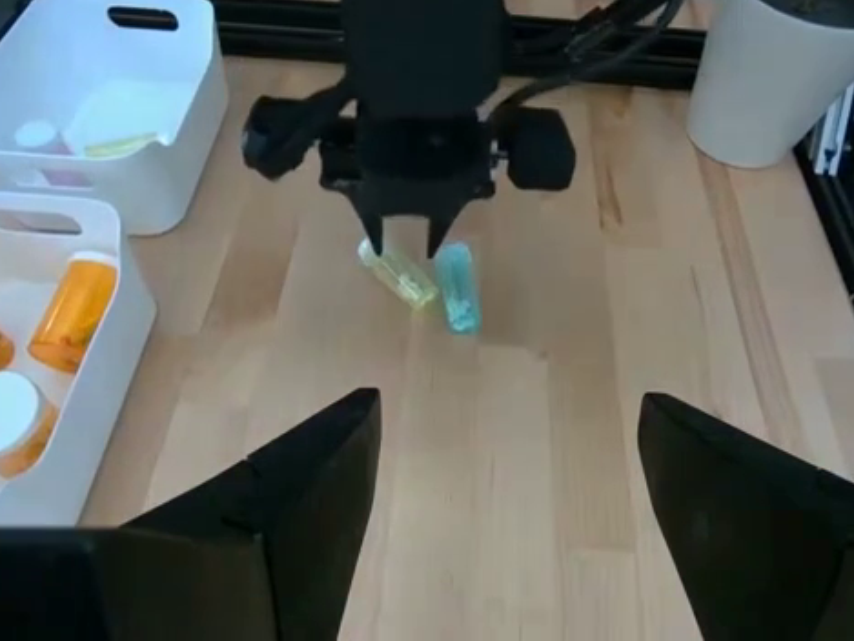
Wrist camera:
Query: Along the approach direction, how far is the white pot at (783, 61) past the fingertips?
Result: 14.6 inches.
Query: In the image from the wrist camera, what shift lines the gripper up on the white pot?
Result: 8.9 inches to the right, then 3.4 inches up.
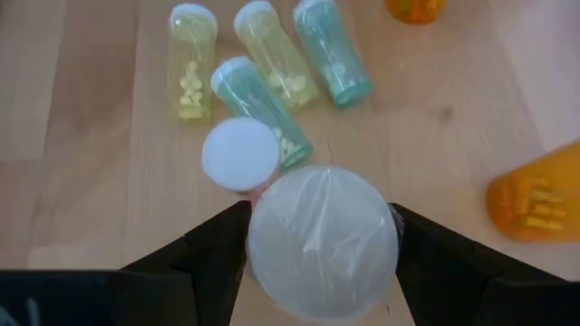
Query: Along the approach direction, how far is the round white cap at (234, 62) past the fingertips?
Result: 2.6 inches.
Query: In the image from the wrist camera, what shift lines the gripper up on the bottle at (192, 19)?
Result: 2.6 inches to the left, then 3.0 inches up.
